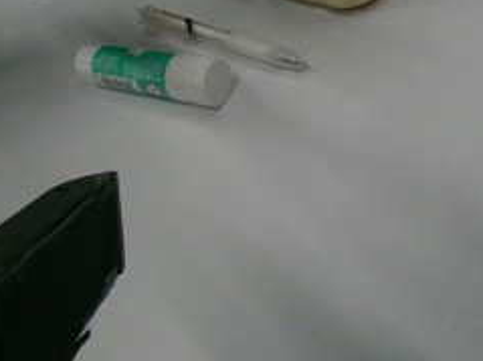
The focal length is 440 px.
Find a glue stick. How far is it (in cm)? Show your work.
Location: (178, 77)
Edge pixels: (150, 95), (157, 51)
Apparent size = sqrt((157 - 150)^2 + (95 - 51)^2) = 45 px
True size: about 2.4 cm
Depth = focal length * true size / apparent size = 440 * 2.4 / 45 = 23.5 cm
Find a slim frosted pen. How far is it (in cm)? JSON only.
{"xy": [160, 21], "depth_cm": 29.4}
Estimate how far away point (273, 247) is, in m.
0.179
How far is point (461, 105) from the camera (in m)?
0.200
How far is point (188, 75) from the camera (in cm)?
22.6
